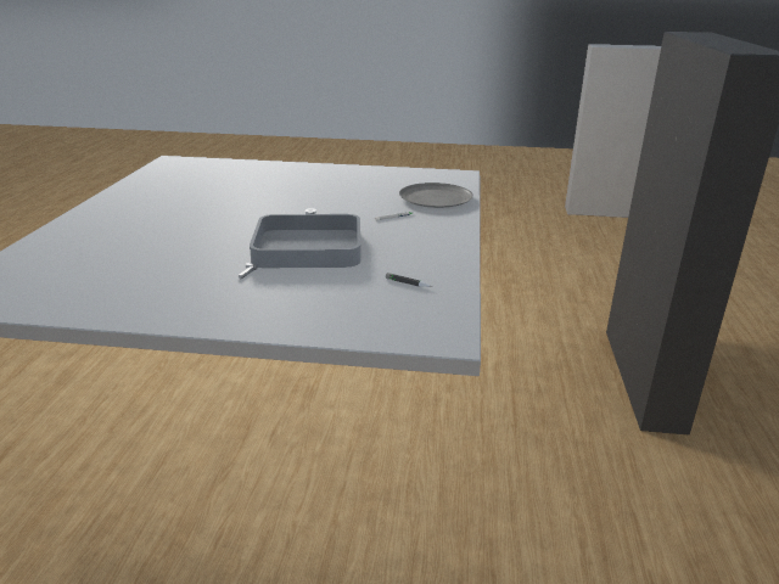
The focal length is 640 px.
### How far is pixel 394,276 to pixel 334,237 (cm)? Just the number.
24.1

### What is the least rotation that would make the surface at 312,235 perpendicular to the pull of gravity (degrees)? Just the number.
1

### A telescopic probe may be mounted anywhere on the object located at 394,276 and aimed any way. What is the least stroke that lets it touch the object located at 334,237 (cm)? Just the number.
8.1

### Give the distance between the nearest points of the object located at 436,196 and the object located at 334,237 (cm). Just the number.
19.8

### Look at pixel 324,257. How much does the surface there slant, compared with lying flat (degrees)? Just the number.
90

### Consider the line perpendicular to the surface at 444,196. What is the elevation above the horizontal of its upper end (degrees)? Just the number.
89

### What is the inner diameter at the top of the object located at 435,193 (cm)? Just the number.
18.1

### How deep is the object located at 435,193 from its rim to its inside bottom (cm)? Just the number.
1.2

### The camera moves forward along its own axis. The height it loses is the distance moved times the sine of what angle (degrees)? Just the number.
27

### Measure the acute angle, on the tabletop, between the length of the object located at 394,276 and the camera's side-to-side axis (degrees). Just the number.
28

